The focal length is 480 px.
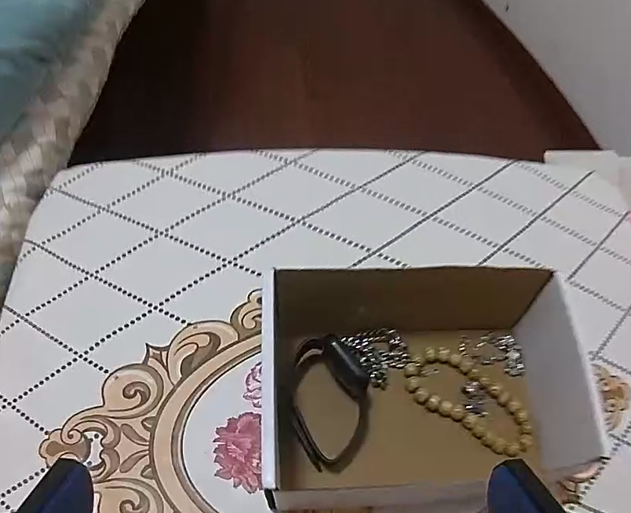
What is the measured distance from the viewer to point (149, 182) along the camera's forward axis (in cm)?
39.1

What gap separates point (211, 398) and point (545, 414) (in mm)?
212

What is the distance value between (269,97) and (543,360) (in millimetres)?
1077

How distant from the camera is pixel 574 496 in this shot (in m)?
0.25

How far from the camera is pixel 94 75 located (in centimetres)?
56.3

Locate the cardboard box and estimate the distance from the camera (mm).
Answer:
(574, 354), 243 mm

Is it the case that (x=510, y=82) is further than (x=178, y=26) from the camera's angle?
No

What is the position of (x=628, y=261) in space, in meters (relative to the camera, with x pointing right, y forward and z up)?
(0.284, 0.371, 0.005)

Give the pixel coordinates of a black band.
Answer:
(331, 409)

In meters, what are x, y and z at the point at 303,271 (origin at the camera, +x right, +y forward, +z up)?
(-0.006, 0.258, -0.008)

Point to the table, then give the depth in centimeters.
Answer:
(143,229), 36.2 centimeters

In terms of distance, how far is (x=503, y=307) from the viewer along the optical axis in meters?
0.30

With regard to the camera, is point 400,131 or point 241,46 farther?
point 241,46

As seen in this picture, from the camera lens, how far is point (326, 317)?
29.2cm

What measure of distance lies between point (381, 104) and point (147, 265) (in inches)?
39.65

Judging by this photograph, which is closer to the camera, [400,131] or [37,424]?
[37,424]

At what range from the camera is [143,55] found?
1.35 meters

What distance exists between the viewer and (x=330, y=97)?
121.9 cm

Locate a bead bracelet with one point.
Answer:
[472, 397]

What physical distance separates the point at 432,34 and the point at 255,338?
152.4cm

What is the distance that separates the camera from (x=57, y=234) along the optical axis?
35.5 cm
